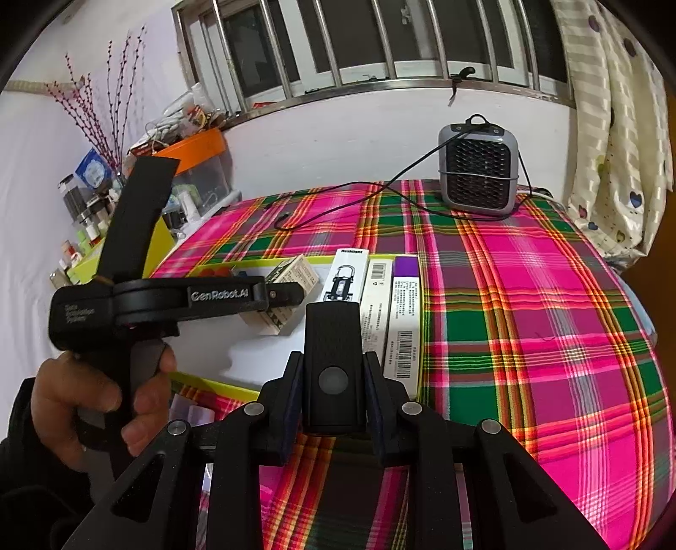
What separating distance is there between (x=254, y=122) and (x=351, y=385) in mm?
759

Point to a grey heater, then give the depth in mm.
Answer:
(477, 169), 292 mm

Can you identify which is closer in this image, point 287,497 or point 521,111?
point 287,497

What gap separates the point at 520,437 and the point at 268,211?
1.739 ft

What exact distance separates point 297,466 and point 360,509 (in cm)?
5.3

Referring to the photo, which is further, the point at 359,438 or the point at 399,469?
the point at 359,438

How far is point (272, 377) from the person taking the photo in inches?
8.09

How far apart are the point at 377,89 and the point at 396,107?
2.70 inches

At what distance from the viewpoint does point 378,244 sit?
32.4 cm

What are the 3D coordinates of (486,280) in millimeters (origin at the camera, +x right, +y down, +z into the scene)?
(156, -11, 239)

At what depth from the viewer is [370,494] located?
4.96 inches

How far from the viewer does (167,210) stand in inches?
23.11

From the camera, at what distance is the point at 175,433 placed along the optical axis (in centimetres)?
6.0

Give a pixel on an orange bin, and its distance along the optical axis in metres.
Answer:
(194,148), 0.506 metres

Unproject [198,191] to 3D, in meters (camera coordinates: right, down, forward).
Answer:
(-0.367, -0.266, 0.592)

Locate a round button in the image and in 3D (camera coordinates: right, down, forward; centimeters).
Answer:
(333, 380), at (-0.1, 3.9, 10.8)

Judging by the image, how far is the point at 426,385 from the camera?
0.576 ft

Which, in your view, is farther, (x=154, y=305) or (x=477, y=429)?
(x=154, y=305)

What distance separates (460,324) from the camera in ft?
0.684

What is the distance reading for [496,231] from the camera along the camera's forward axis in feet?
0.987
